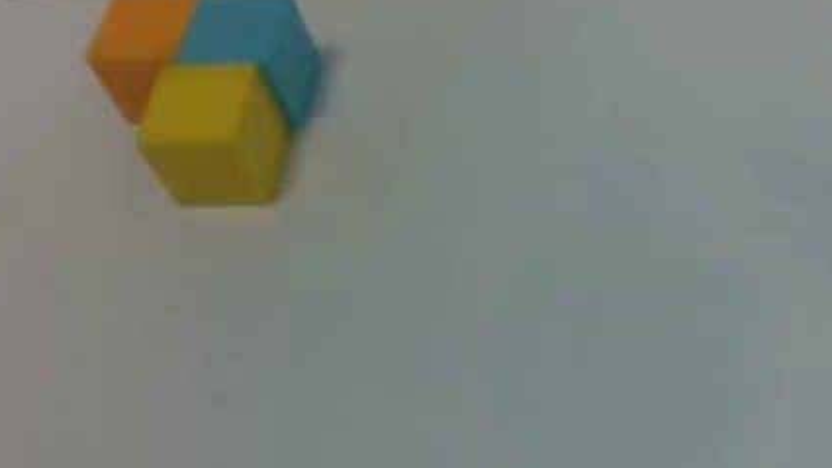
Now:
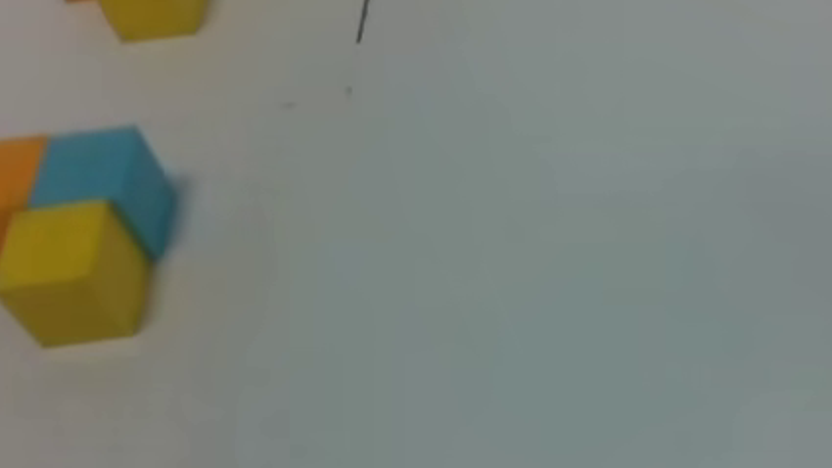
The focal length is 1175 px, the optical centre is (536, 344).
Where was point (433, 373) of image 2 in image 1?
[564, 280]
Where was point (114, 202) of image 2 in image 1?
[262, 68]
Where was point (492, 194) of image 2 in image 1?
[643, 99]
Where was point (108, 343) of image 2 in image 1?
[243, 209]
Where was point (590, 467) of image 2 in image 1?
[716, 398]
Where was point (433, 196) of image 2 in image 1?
[582, 94]
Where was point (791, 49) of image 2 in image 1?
out of view
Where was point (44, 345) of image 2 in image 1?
[181, 204]
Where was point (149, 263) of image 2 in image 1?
[290, 131]
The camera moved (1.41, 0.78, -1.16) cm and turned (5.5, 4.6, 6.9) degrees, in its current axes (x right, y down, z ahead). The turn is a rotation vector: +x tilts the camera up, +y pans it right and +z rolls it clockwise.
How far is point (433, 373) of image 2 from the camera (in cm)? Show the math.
In image 1: (564, 280)
Lens distortion: small
With the camera's turn undone = (564, 280) rotated by (-5.5, -4.6, -6.9) degrees = (469, 395)
Disparity in x = 469 - 433 = 36 px
Pixels from centre = 469 - 536 = -67 px
Depth = (focal length * move right - pixels from centre * move ahead) / disparity = (1175 * 1.41 - (-67) * (-1.16)) / 36 = (1656.75 - 77.72) / 36 = 1579.03 / 36 = 43.9 cm
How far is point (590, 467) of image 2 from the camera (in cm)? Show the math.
In image 1: (716, 398)
Lens distortion: small
With the camera's turn undone = (716, 398) rotated by (-5.5, -4.6, -6.9) degrees = (634, 494)
Disparity in x = 634 - 590 = 44 px
Pixels from centre = 634 - 536 = 98 px
Depth = (focal length * move right - pixels from centre * move ahead) / disparity = (1175 * 1.41 - 98 * (-1.16)) / 44 = (1656.75 - (-113.68)) / 44 = 1770.43 / 44 = 40.2 cm
